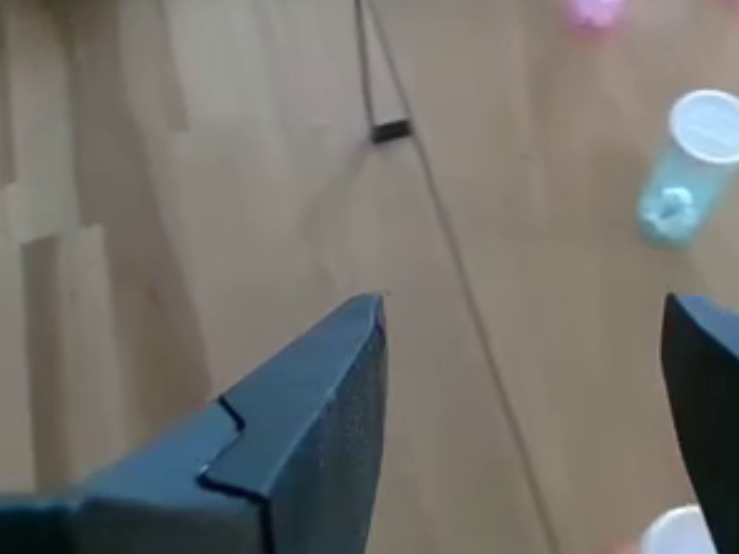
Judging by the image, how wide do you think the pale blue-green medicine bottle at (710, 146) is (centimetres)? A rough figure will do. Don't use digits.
two centimetres
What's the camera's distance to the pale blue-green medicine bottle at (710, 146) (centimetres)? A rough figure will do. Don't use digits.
twenty-four centimetres
